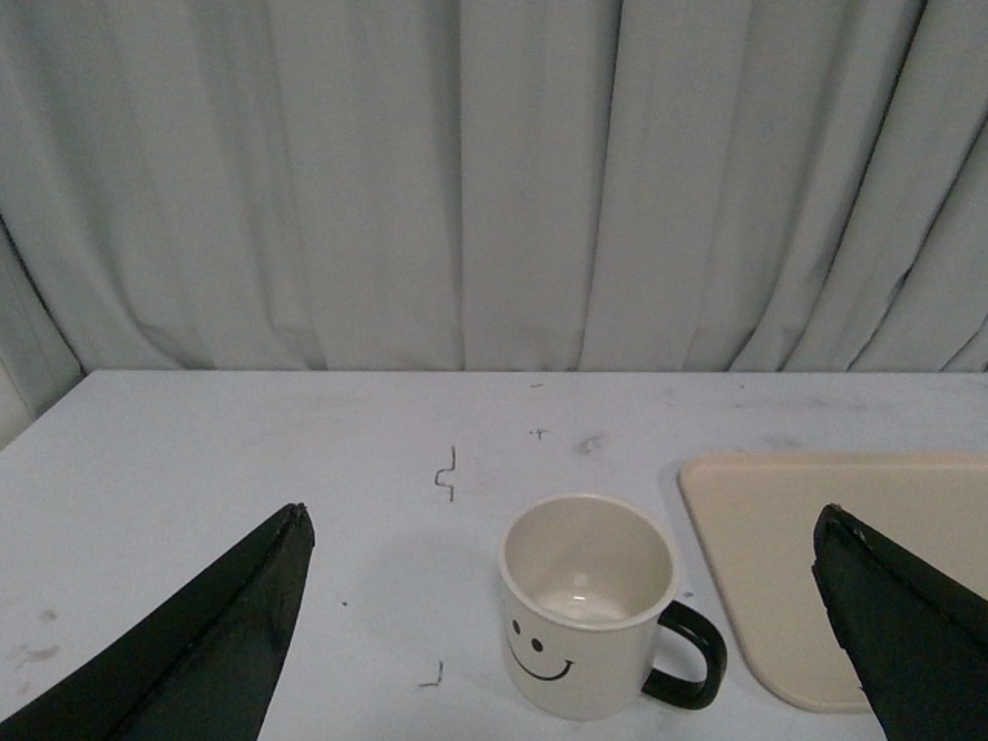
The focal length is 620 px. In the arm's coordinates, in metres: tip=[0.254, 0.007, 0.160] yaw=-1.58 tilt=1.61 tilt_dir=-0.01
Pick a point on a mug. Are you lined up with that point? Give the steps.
Mug: pixel (588, 564)
Going straight down, the gripper lands: below the picture
Offset right in the picture ≈ 0.054 m
Offset up in the picture ≈ 0.201 m
Picture right, in the arm's axes = (cos(yaw), sin(yaw)) = (cos(-1.58), sin(-1.58)) = (-0.009, -1.000)
Picture up, in the arm's axes = (-sin(yaw), cos(yaw)) = (1.000, -0.009)
Move = offset right * picture right + offset up * picture up = 0.054 * (-0.009, -1.000) + 0.201 * (1.000, -0.009) = (0.201, -0.056) m
New position = tip + move = (0.254, 0.007) + (0.201, -0.056) = (0.455, -0.049) m
Length of the move = sqrt(0.201^2 + (-0.056)^2) = 0.209 m
Lined up (within 0.02 m)? 0.209 >= 0.02, so no
